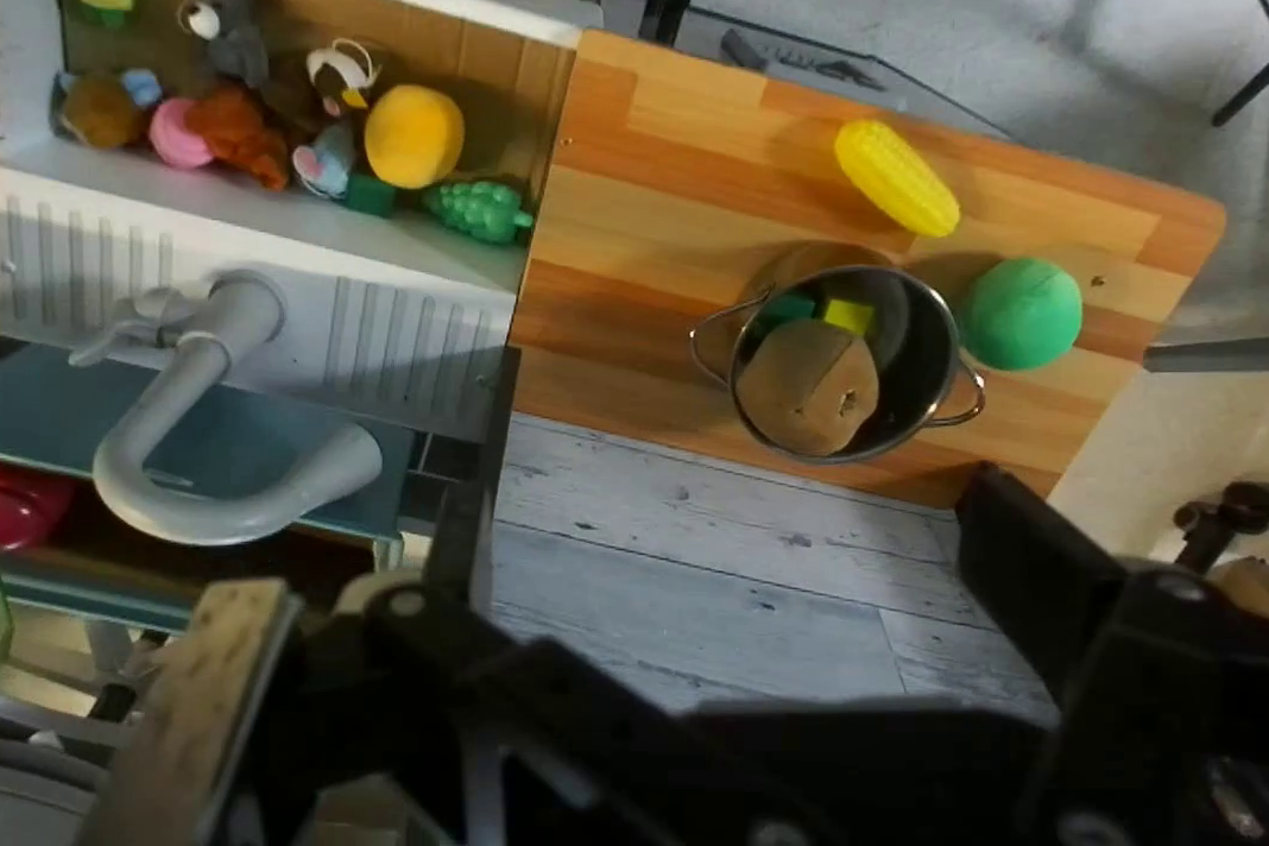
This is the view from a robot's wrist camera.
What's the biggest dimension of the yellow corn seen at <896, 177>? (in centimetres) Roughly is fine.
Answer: 9 cm
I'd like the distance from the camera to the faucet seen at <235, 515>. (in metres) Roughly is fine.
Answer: 0.39 m
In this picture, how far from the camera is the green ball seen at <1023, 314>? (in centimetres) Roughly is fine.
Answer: 50 cm
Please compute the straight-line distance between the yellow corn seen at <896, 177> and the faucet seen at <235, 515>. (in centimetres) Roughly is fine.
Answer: 38 cm
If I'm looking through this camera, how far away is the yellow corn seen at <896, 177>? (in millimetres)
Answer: 477 mm
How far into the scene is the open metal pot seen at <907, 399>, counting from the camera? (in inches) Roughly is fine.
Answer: 21 in
